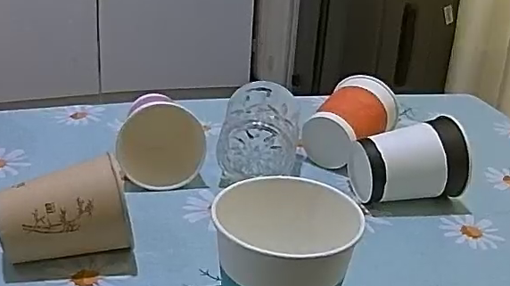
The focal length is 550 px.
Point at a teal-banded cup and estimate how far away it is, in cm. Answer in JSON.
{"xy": [290, 233], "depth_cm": 29.9}
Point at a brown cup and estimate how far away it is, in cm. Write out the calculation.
Pixel: (71, 209)
Edge pixels: (53, 171), (69, 255)
Size in pixels = √((69 - 53)² + (255 - 171)²) = 86 px
True size ≈ 5.6 cm
Depth = focal length × true size / size in pixels = 550 × 5.6 / 86 = 35.8 cm
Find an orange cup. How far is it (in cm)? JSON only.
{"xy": [359, 109], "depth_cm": 50.9}
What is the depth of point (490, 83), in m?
1.301
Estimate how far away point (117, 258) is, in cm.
37.6
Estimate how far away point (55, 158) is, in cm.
50.5
